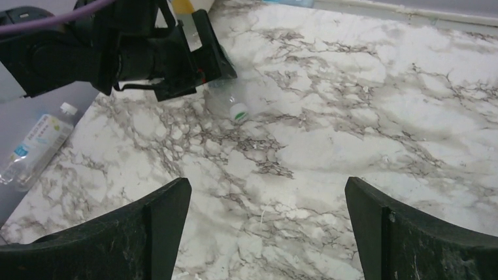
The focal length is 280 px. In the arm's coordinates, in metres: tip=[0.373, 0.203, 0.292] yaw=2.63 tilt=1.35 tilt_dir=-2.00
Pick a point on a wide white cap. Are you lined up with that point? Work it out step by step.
Wide white cap: at (239, 114)
Where the gripper would land if it went straight down: (337, 245)
Offset right in the picture ≈ -0.150 m
Offset up in the picture ≈ 0.230 m
Picture right, in the arm's axes = (cos(yaw), sin(yaw)) = (cos(2.63), sin(2.63)) = (-0.872, 0.490)
Picture up, in the arm's axes = (-sin(yaw), cos(yaw)) = (-0.490, -0.872)
Move = offset right × picture right + offset up × picture up = -0.150 × (-0.872, 0.490) + 0.230 × (-0.490, -0.872) = (0.018, -0.274) m
Goal = tip + move = (0.373, 0.203) + (0.018, -0.274) = (0.391, -0.071) m
Length of the move = √(0.018² + (-0.274)²) = 0.275 m
Lined up (within 0.02 m)? 0.275 ≥ 0.02, so no
